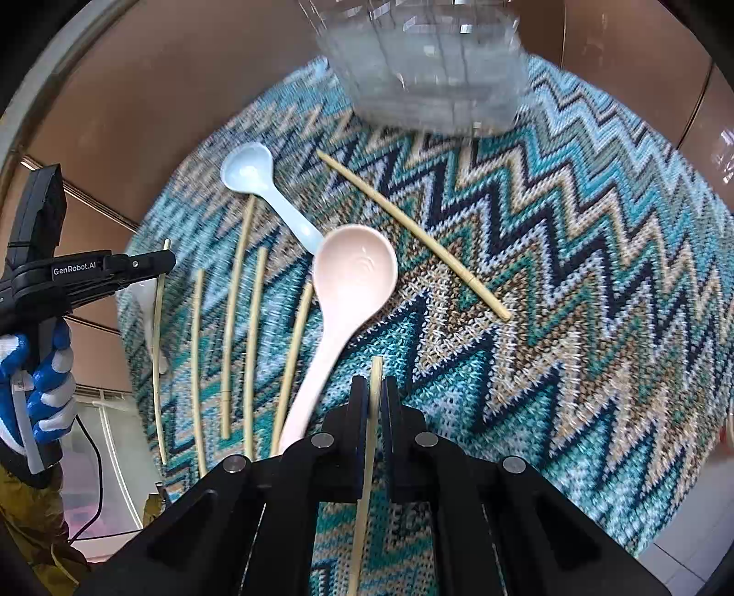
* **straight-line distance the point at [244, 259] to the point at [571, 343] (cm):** 22.7
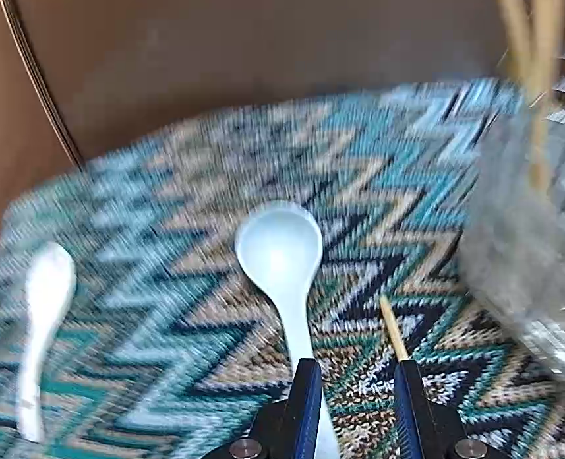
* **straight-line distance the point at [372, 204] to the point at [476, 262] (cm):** 10.6
